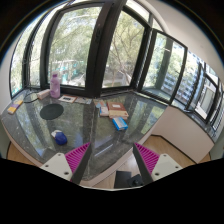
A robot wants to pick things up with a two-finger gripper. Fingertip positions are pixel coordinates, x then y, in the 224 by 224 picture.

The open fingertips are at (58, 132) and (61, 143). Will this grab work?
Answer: No

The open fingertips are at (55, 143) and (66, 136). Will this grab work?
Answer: Yes

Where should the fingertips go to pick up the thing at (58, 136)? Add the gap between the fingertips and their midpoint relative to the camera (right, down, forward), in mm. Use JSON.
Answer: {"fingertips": [[53, 140], [65, 134]], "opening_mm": 82, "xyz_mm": [-291, 144, 405]}

